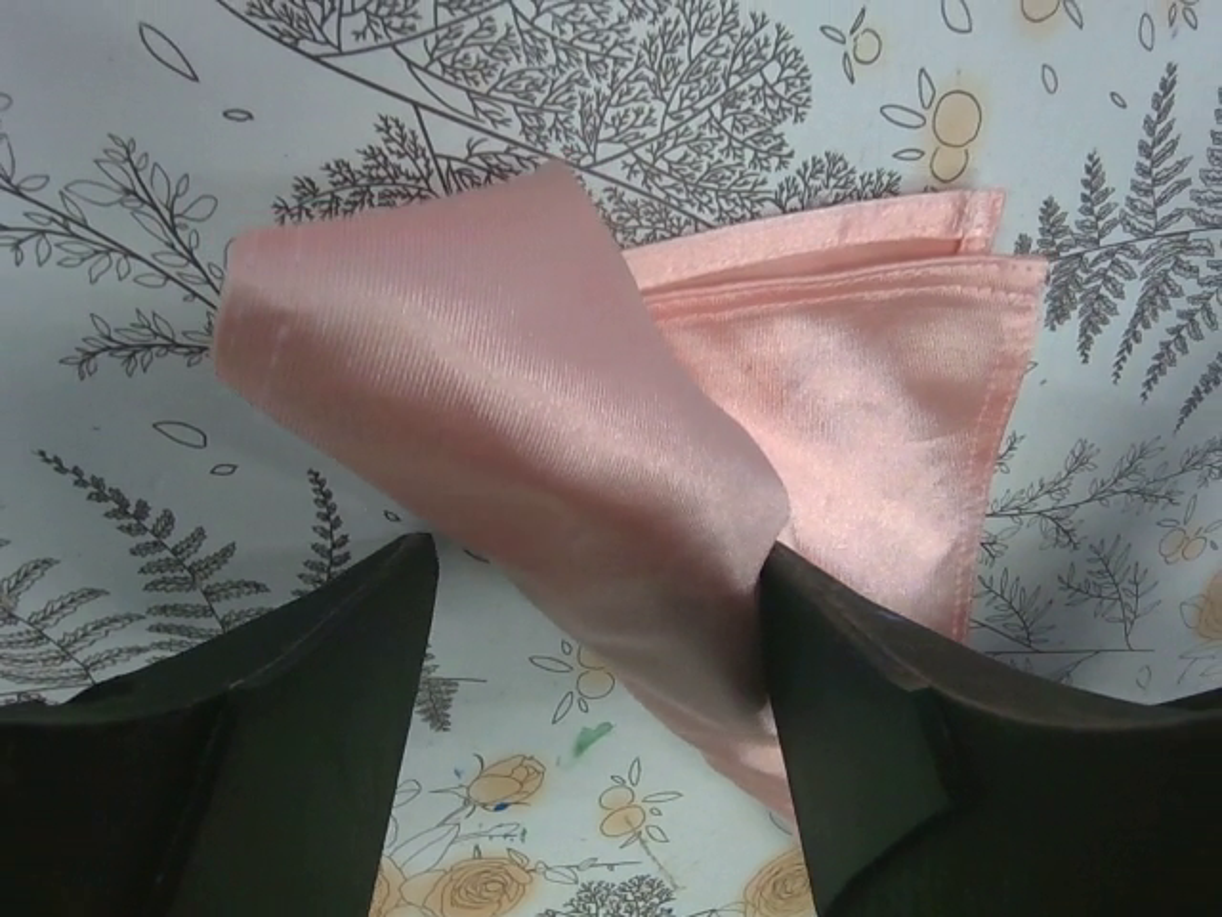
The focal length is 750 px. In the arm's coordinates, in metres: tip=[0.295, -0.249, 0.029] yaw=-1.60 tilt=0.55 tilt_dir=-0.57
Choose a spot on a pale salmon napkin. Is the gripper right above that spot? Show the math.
Pale salmon napkin: at (608, 419)
Going straight down, the gripper lands at: (589, 556)
Offset right in the picture ≈ 0.000 m
Offset up in the picture ≈ 0.034 m
Picture right, in the arm's axes = (cos(yaw), sin(yaw)) = (cos(-1.60), sin(-1.60)) = (-0.029, -1.000)
Picture up, in the arm's axes = (-sin(yaw), cos(yaw)) = (1.000, -0.029)
Move = offset right × picture right + offset up × picture up = 0.000 × (-0.029, -1.000) + 0.034 × (1.000, -0.029) = (0.034, -0.001) m
New position = tip + move = (0.295, -0.249) + (0.034, -0.001) = (0.329, -0.250) m
Length of the move = √(0.034² + (-0.001)²) = 0.034 m
Lined up (within 0.02 m)? 0.034 ≥ 0.02, so no
